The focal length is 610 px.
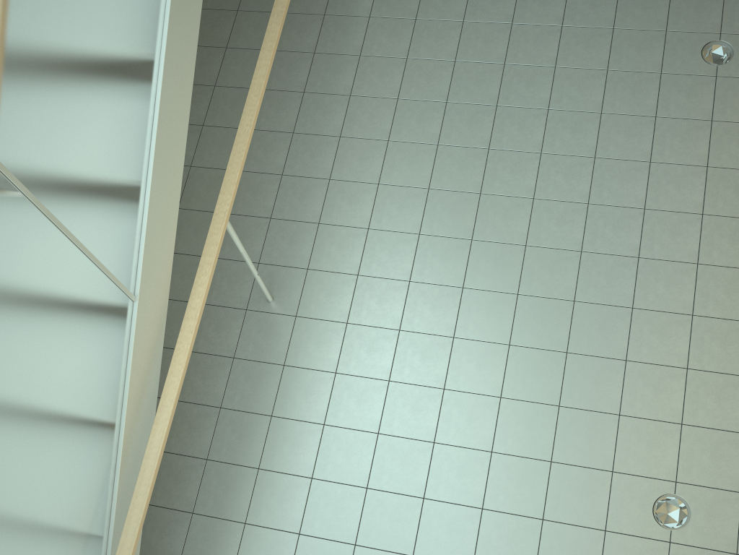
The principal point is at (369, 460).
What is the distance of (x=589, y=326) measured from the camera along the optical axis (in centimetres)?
350

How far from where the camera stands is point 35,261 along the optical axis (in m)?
2.01

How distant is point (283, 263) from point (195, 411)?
1.08 m

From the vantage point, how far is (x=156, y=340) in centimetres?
278

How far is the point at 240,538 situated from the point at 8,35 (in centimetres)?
239

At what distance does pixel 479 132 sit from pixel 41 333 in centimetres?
304

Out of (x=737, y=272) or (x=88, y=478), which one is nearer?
(x=88, y=478)

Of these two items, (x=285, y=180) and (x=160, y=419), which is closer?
(x=160, y=419)

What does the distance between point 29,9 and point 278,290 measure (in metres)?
2.05

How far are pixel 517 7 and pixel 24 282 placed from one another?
3.84 metres

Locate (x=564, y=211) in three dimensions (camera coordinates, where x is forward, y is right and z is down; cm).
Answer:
(369, 117, -150)

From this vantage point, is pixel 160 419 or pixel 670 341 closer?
pixel 160 419

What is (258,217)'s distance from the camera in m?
3.95

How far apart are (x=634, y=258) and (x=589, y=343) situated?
597 mm

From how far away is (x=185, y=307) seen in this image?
386 cm

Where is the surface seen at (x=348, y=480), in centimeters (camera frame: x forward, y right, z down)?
(346, -12, 11)

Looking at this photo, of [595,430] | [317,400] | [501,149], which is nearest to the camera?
[595,430]

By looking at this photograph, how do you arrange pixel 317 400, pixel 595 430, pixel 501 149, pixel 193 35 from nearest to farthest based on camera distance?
pixel 193 35, pixel 595 430, pixel 317 400, pixel 501 149

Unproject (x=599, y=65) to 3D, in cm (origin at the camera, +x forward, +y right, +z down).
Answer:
(389, 146, -251)

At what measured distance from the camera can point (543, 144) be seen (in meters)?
3.81

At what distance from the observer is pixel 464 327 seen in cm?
359

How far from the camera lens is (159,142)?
2541mm

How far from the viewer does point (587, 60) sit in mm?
3915
